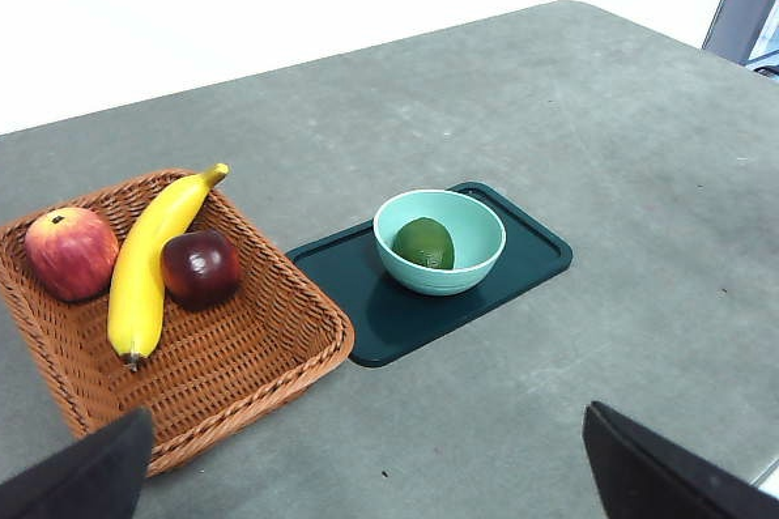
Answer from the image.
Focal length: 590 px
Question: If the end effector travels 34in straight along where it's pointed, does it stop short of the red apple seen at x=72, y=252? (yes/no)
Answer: no

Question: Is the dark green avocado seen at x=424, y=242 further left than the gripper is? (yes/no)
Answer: no

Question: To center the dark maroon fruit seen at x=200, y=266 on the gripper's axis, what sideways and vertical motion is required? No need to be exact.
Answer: 14cm left and 9cm down

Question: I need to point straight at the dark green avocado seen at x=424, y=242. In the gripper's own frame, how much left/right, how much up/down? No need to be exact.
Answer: 5cm right and 9cm down

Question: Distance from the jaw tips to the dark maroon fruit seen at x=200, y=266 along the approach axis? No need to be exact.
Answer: about 35cm

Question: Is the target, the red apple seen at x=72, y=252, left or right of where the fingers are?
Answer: left

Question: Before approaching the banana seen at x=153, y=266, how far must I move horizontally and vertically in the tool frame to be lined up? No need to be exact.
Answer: 18cm left and 9cm down

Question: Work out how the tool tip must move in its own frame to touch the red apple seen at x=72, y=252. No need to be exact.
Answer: 24cm left, 8cm down and 35cm forward

